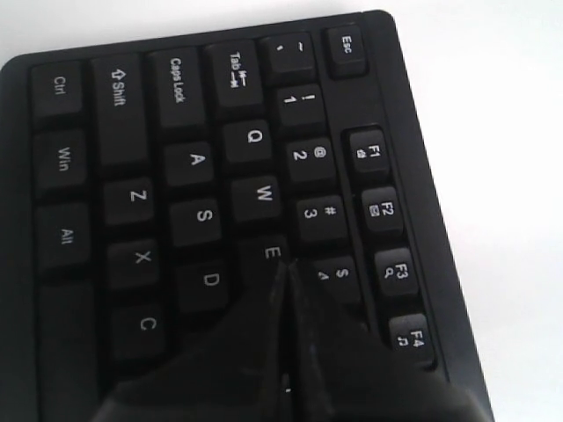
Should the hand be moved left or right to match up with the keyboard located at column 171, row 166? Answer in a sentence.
To center on the keyboard located at column 171, row 166, the arm must translate left.
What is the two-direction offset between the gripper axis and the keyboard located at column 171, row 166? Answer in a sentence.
The sideways and vertical offset from the gripper's axis to the keyboard located at column 171, row 166 is 0.035 meters left and 0.034 meters up.
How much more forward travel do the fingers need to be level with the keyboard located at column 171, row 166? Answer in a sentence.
Along the tool axis, the keyboard located at column 171, row 166 sits beyond the tool tip by 0.029 meters.
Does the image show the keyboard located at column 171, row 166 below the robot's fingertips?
No.
